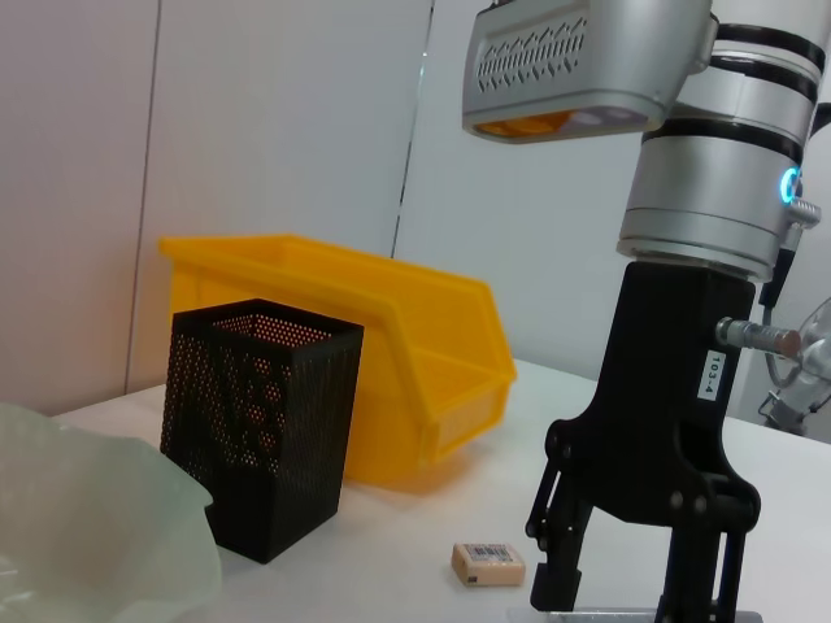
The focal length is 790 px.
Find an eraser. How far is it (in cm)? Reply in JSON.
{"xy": [481, 563], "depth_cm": 40.1}
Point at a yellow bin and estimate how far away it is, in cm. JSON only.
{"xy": [436, 375], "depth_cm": 58.1}
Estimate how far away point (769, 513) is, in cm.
56.1
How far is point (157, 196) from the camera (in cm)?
57.2
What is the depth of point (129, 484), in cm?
35.5
